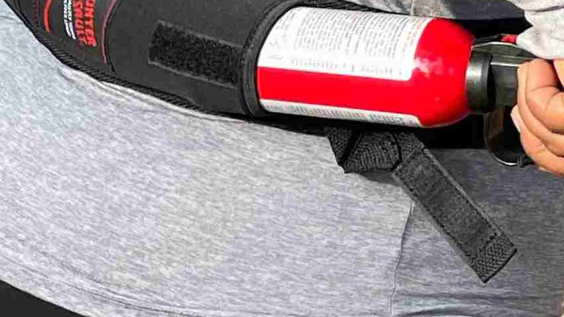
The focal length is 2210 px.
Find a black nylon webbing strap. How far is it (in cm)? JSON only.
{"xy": [426, 190], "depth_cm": 123.2}
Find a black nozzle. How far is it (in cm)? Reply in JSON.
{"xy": [494, 75], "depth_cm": 121.3}
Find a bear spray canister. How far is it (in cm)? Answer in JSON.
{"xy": [383, 69], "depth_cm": 120.5}
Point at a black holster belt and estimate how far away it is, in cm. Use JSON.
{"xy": [215, 42], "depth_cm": 123.8}
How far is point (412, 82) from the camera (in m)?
1.20
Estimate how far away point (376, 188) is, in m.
1.25
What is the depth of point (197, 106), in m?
1.25
